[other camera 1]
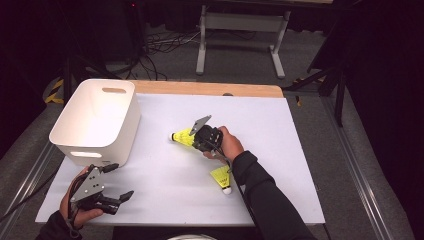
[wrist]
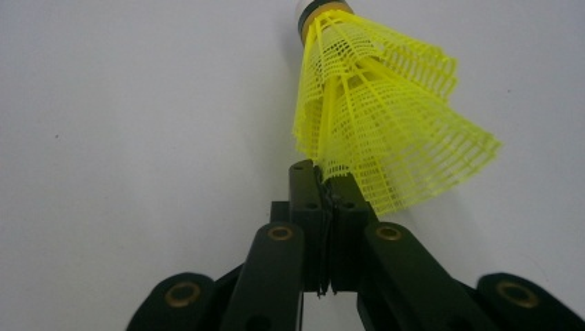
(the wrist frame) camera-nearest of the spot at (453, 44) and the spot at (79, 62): The spot at (79, 62).
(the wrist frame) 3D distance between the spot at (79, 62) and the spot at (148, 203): 7.5 cm.
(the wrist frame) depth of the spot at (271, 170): 13.6 cm.
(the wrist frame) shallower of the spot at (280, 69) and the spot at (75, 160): The spot at (75, 160).
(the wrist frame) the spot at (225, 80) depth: 14.5 cm.
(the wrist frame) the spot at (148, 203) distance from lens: 12.4 cm.
